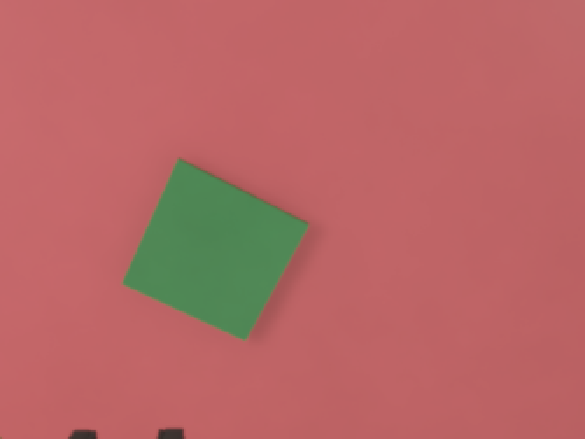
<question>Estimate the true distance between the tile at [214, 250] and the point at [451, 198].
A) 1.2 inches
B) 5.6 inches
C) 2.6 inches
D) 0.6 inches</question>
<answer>B</answer>
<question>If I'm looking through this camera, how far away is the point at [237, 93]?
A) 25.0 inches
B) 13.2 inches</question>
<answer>B</answer>
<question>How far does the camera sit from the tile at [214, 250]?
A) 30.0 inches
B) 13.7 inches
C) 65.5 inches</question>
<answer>B</answer>
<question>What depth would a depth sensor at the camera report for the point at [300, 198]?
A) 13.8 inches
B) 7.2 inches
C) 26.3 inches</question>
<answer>A</answer>
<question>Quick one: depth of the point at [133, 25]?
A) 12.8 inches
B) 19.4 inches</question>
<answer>A</answer>
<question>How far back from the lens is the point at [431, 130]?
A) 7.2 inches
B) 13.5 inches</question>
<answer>B</answer>
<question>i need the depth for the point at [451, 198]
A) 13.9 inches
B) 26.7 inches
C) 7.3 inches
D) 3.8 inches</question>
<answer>A</answer>
